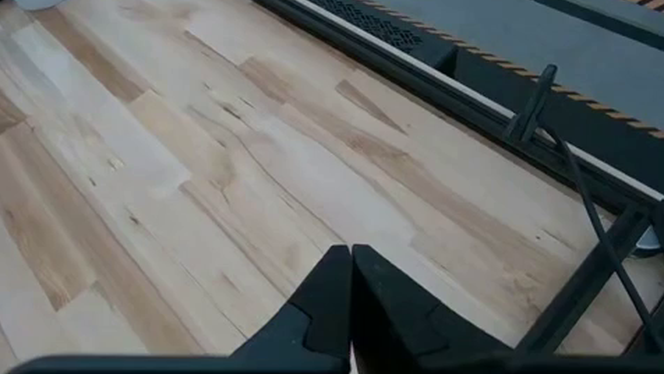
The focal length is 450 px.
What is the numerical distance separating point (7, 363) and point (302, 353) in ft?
1.431

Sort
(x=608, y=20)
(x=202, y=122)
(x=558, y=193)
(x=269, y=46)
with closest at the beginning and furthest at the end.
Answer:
(x=558, y=193) → (x=202, y=122) → (x=269, y=46) → (x=608, y=20)

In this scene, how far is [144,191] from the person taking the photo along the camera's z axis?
18.15 inches

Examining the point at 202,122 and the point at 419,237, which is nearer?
the point at 419,237

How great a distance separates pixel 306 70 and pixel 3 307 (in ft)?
1.301

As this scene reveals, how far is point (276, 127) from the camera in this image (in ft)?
1.623

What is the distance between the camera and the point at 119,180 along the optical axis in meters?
0.472

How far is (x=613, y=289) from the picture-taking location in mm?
365

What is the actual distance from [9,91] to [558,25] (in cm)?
206.6

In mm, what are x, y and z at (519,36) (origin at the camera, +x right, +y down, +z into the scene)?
(793, -636, 1971)

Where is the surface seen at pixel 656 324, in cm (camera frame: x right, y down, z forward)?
(23.4, 10.0, 33.9)

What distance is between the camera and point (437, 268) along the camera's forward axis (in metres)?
0.390

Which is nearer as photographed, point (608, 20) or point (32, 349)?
point (32, 349)

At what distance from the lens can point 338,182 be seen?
0.448 metres

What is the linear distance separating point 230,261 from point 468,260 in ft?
0.683

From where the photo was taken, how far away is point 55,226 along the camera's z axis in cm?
44.6

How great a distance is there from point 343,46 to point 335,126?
118 millimetres

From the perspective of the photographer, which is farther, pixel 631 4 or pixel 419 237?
pixel 631 4

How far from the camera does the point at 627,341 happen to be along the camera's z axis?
1.127ft

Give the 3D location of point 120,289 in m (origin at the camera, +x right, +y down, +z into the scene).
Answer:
(-0.193, 0.094, 0.402)

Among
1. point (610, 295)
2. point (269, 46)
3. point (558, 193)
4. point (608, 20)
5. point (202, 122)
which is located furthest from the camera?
point (608, 20)

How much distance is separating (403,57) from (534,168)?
18.7cm

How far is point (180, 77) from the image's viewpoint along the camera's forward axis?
554mm
